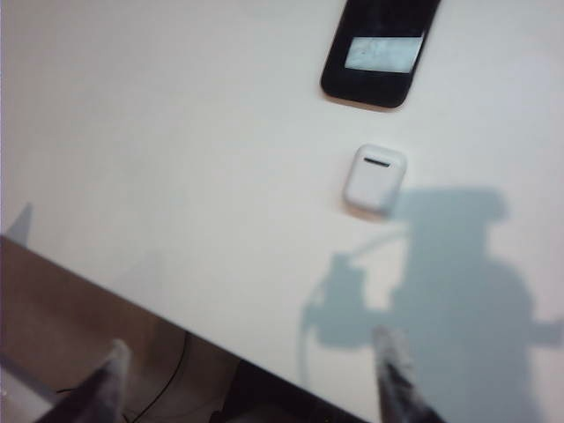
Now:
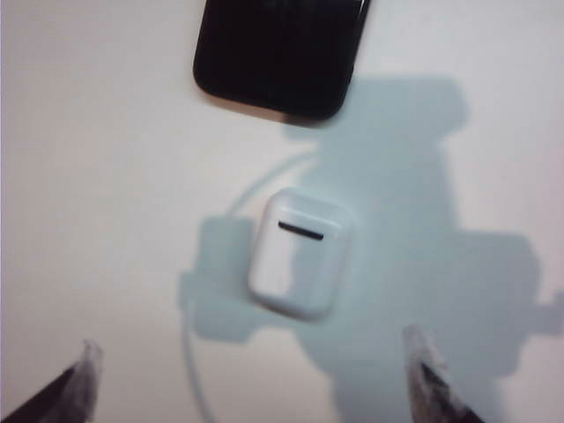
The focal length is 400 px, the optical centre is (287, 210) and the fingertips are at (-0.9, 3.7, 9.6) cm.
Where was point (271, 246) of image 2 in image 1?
[359, 170]
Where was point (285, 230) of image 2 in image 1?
[368, 162]
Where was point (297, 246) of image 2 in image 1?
[374, 169]
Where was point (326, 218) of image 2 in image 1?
[392, 157]
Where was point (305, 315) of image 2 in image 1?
[376, 212]
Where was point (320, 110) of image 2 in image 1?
[391, 104]
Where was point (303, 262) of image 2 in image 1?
[377, 178]
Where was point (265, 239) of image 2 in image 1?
[356, 167]
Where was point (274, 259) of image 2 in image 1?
[360, 177]
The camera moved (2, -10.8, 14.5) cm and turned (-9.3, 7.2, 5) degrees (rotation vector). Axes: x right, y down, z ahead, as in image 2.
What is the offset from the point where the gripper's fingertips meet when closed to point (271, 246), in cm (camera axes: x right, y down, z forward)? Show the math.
Same point in image 1: (359, 170)
Lens distortion: small
With the camera's turn undone = (359, 170) rotated by (9.3, -7.2, -5) degrees = (303, 100)
Parallax in y = 100 - 246 = -146 px
Pixels from centre = 100 - 210 = -110 px
Depth = (focal length * move down - pixels from centre * move ahead) / parallax = (400 * (-10.8) - (-110) * 14.5) / (-146) = (-4320 - (-1595)) / (-146) = -2725 / (-146) = 18.7 cm
Right of the camera = (x - centre x) * depth / focal length = (271 - 287) * 18.7 / 400 = -0.7 cm
Down from the camera = (y - centre y) * depth / focal length = (246 - 210) * 18.7 / 400 = 1.7 cm
Offset = (right, down, depth) - fingertips = (-0.7, 1.7, 18.7) - (-0.9, 3.7, 9.6) = (0.2, -2.0, 9.1) cm
Between the fingers? no
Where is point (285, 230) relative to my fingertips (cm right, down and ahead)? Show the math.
Same point in image 1: (368, 162)
Lens distortion: small
With the camera's turn undone = (368, 162) rotated by (9.3, -7.2, -5) degrees = (311, 91)
Parallax in y = 91 - 230 = -139 px
Pixels from centre = 91 - 210 = -119 px
Depth = (focal length * move down - pixels from centre * move ahead) / parallax = (400 * (-10.8) - (-119) * 14.5) / (-139) = (-4320 - (-1725.5)) / (-139) = -2594.5 / (-139) = 18.7 cm
Right of the camera = (x - centre x) * depth / focal length = (285 - 287) * 18.7 / 400 = -0.1 cm
Down from the camera = (y - centre y) * depth / focal length = (230 - 210) * 18.7 / 400 = 0.9 cm
Offset = (right, down, depth) - fingertips = (-0.1, 0.9, 18.7) - (-0.9, 3.7, 9.6) = (0.8, -2.8, 9.1) cm
Between the fingers? no
